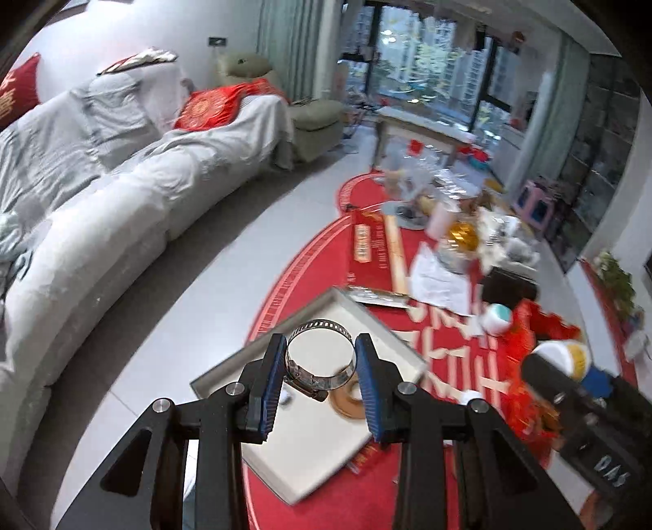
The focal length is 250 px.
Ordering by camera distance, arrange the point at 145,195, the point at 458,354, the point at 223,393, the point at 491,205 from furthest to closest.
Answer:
the point at 491,205
the point at 145,195
the point at 458,354
the point at 223,393

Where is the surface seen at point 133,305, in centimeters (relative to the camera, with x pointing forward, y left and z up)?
(83.9, 78.5, -11.2)

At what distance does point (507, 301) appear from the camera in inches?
17.76

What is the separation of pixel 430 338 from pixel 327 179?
1.622 m

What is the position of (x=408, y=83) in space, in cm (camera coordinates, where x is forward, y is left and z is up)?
(278.2, -133.4, 296.0)

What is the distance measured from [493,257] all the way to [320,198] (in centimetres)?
123.4

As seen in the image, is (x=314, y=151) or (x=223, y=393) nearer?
(x=223, y=393)

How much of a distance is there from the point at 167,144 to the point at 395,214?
3.188 ft

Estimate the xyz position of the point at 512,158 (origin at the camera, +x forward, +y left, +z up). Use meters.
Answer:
(2.188, -2.427, 1.510)

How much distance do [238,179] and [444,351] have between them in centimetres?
124.2

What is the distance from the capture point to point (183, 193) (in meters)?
0.824

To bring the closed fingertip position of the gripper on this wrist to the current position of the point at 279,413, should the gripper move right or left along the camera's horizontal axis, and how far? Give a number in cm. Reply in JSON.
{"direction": "left", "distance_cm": 5.6}

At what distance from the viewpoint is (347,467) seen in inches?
10.37

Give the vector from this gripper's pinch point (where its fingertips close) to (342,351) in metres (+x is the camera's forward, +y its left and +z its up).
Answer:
(0.004, -0.012, -0.006)

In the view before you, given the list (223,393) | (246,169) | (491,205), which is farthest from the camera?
(246,169)

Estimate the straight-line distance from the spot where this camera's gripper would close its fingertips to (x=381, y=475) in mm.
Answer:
278

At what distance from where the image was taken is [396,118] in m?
1.519

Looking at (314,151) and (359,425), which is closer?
(359,425)

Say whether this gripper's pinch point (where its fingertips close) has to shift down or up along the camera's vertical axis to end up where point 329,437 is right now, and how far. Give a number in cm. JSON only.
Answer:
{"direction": "down", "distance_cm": 17.9}

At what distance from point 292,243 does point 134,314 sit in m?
0.817

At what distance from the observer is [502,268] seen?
0.472m

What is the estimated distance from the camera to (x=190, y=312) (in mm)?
879

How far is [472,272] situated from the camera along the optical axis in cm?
56.0

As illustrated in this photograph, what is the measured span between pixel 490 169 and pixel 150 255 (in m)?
4.131

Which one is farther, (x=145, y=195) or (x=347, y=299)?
(x=145, y=195)

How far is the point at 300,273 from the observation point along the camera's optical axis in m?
0.493

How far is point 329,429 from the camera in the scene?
0.977 feet
